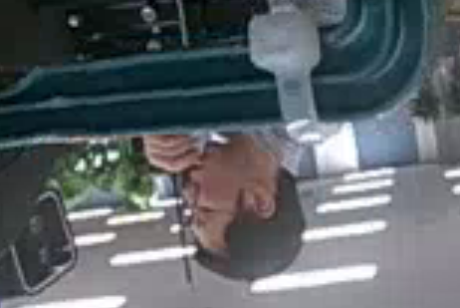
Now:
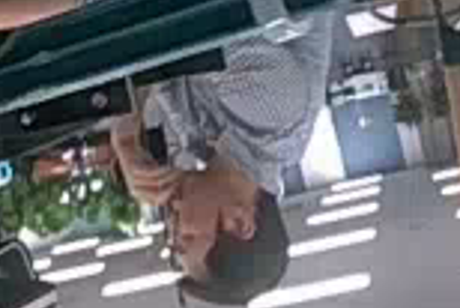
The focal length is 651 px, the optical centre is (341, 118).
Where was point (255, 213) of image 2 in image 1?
[275, 192]
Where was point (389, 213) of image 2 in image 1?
[400, 207]
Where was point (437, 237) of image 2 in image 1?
[446, 234]
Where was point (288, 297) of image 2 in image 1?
[295, 281]
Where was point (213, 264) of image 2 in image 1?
[230, 239]
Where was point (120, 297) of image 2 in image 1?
[128, 267]
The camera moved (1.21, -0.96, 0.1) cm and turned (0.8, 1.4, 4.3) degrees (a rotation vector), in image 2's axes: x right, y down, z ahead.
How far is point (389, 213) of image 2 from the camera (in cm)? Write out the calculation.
Match in image 1: (400, 207)
Lens distortion: small
Corrected for the turn = (400, 207) rotated by (-0.8, -1.4, -4.3) degrees = (391, 212)
Disparity in x = 391 - 389 = 2 px, too small to triangulate
Estimated depth ≈ 491.0 cm
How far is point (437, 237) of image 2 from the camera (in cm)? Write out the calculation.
Match in image 1: (446, 234)
Lens distortion: small
Corrected for the turn = (446, 234) rotated by (-0.8, -1.4, -4.3) degrees = (439, 235)
Disparity in x = 439 - 437 = 2 px, too small to triangulate
Estimated depth ≈ 448.4 cm
